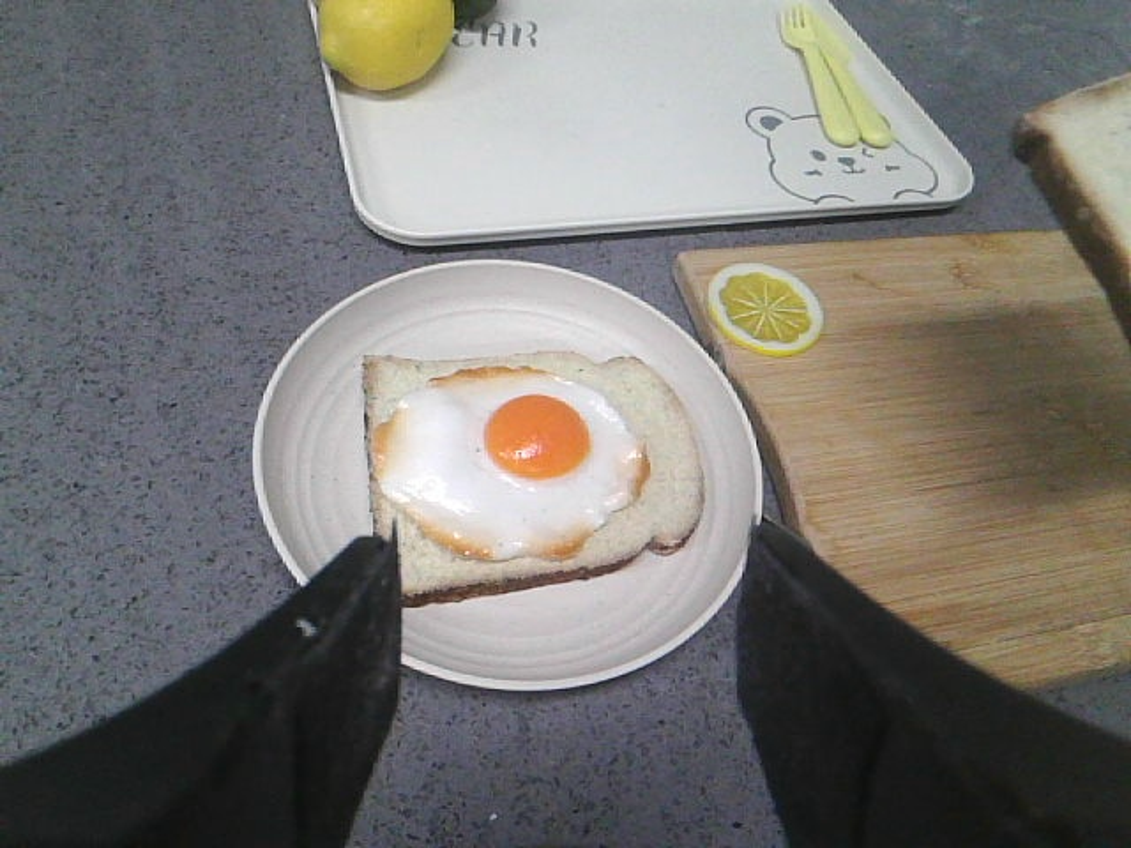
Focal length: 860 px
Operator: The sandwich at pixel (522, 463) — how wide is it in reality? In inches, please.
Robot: 5.2 inches
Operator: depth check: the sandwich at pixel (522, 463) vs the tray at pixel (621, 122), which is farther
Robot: The tray
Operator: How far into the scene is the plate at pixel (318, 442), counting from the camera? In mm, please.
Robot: 347 millimeters
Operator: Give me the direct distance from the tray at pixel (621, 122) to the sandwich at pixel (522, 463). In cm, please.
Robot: 27.5 centimeters
